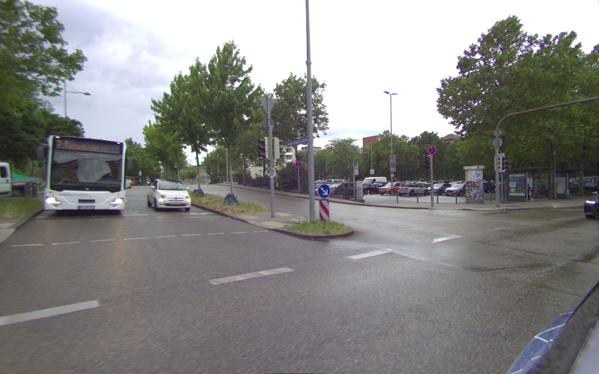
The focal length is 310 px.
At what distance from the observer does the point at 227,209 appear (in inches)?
576

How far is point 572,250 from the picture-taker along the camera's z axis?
6.95 m

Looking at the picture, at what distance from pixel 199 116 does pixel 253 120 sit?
117 inches

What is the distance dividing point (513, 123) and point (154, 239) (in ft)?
78.8

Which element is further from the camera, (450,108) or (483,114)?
(450,108)

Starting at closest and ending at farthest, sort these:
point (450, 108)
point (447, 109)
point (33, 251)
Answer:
point (33, 251) < point (447, 109) < point (450, 108)

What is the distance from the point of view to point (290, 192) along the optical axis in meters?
29.5

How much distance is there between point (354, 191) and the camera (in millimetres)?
23618

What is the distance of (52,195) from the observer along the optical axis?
11018 mm

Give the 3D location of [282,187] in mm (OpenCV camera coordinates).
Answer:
(-1287, 386, 31428)

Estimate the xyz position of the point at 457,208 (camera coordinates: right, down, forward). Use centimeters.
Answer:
(947, 140, 1811)

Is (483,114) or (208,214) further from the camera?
(483,114)

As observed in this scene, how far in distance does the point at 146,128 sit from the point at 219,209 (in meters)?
15.1

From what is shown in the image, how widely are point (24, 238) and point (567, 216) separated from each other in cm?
1914

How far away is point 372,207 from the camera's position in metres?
17.6

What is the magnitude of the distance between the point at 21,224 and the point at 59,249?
12.7 feet

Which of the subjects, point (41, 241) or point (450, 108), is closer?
point (41, 241)

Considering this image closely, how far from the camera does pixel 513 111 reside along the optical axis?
18.4 m

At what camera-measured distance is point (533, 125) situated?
2102 centimetres

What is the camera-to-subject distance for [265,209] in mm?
14736

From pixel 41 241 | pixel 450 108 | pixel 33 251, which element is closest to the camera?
pixel 33 251

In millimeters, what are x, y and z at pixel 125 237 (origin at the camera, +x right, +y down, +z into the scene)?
(-4389, 1337, 8005)

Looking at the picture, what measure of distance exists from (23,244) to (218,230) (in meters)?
4.42
